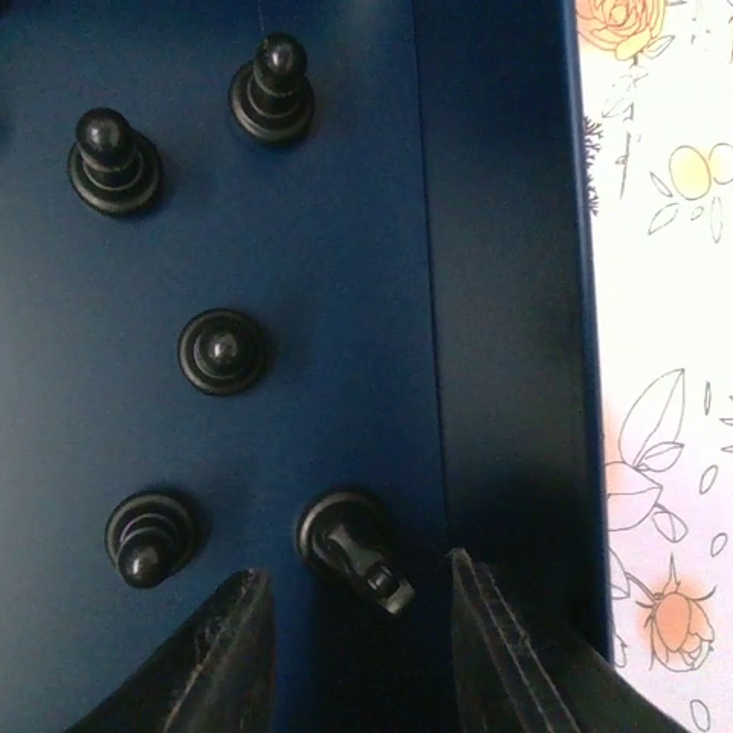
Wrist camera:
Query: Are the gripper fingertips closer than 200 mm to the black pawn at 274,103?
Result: Yes.
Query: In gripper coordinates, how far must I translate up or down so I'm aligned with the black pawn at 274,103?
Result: 65 mm up.
